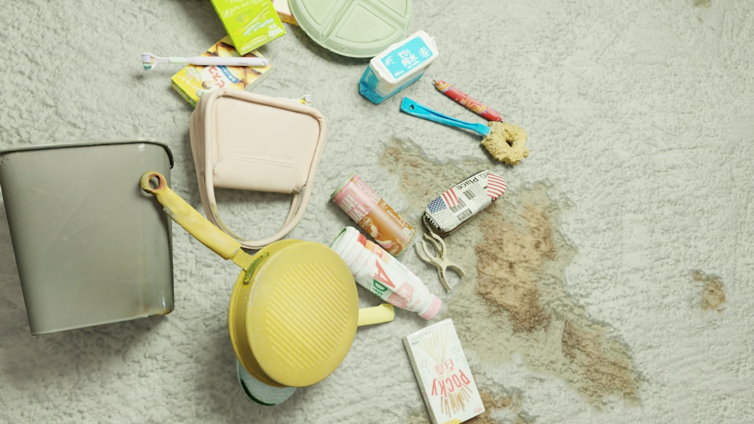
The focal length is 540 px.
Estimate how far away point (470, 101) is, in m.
0.997
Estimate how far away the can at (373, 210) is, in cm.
87.9
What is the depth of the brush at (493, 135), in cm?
98.6
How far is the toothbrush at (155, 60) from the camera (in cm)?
84.6
